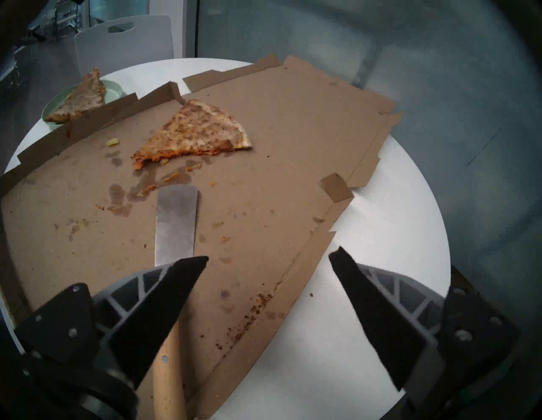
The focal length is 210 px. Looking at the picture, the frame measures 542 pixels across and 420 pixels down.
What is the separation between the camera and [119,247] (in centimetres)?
23.0

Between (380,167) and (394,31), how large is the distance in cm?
44.7

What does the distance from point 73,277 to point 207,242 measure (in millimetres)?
164

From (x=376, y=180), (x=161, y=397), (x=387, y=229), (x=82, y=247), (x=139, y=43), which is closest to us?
(x=161, y=397)

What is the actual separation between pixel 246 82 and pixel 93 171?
1.447 feet

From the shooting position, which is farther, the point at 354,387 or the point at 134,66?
the point at 134,66

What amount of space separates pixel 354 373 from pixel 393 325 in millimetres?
213

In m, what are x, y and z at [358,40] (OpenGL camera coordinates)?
(0.292, 0.531, -0.575)

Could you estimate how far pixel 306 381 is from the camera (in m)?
0.191

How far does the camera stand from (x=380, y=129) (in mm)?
529

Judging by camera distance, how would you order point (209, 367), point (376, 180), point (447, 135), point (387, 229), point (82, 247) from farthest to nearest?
1. point (447, 135)
2. point (376, 180)
3. point (387, 229)
4. point (82, 247)
5. point (209, 367)

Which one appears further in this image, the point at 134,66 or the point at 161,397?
the point at 134,66

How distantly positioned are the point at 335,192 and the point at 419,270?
0.614ft

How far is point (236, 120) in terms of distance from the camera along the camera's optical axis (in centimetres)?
42.6

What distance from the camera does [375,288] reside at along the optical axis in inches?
2.91

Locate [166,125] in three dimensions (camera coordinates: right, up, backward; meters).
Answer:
(-0.186, 0.147, -0.361)

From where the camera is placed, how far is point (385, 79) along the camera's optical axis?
23.23 inches

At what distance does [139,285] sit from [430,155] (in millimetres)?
804

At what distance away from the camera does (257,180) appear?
339 millimetres

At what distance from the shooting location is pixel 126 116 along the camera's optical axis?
1.188 ft

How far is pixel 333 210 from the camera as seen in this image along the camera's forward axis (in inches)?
12.80

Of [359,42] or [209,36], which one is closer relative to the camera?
[359,42]

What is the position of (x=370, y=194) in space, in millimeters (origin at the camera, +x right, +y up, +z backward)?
(195, 22, -383)
